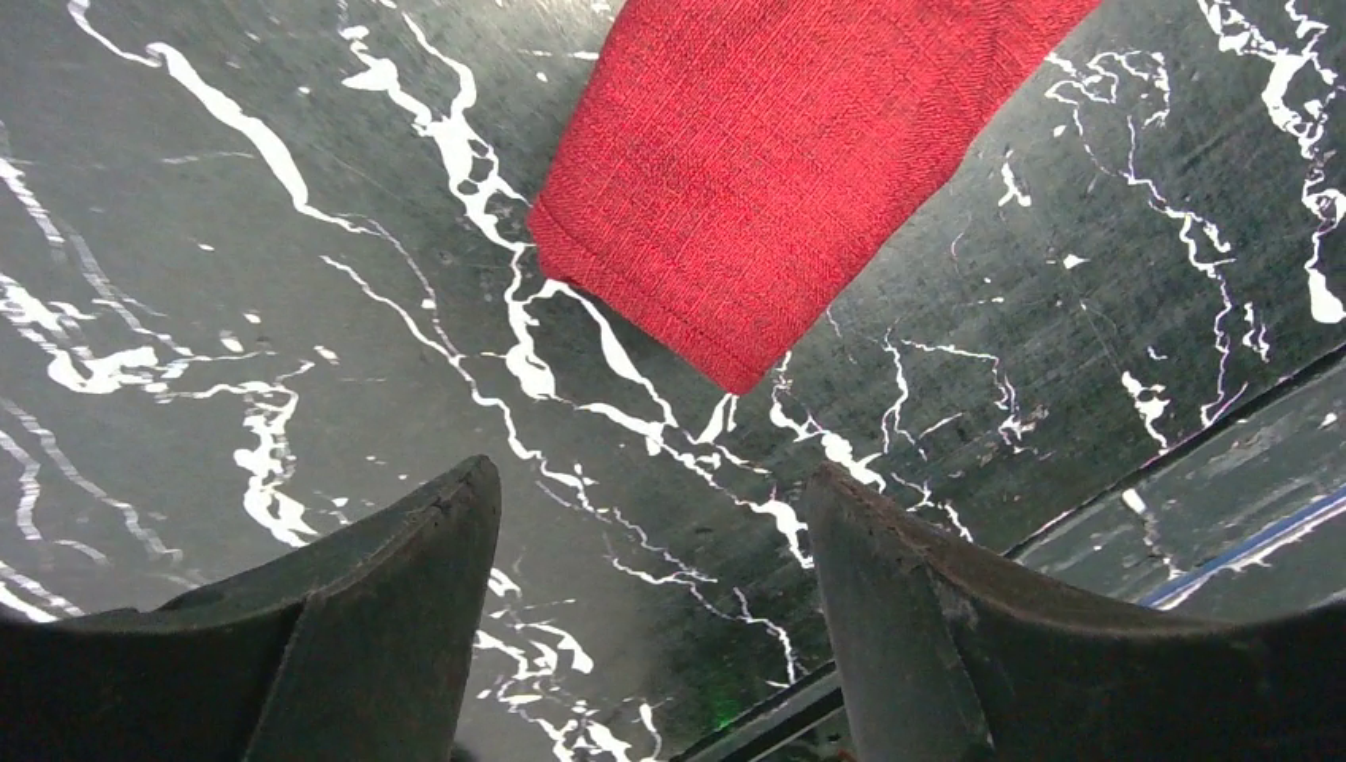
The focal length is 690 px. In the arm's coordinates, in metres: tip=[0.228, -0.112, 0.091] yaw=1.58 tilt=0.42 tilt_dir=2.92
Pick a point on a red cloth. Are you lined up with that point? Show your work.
Red cloth: pixel (778, 123)
Going straight down, the gripper lands at: (628, 332)
Gap right in the picture: about 0.037 m
Gap up in the picture: about 0.065 m
Picture right, in the arm's axes = (cos(yaw), sin(yaw)) = (cos(1.58), sin(1.58)) = (-0.009, 1.000)
Picture up, in the arm's axes = (-sin(yaw), cos(yaw)) = (-1.000, -0.009)
Move = gap right * picture right + gap up * picture up = 0.037 * (-0.009, 1.000) + 0.065 * (-1.000, -0.009) = (-0.065, 0.036) m
Goal = tip + move = (0.228, -0.112) + (-0.065, 0.036) = (0.163, -0.076) m
Distance to move = sqrt((-0.065)^2 + 0.036^2) = 0.074 m
Lined up (within 0.02 m)? 0.074 >= 0.02, so no
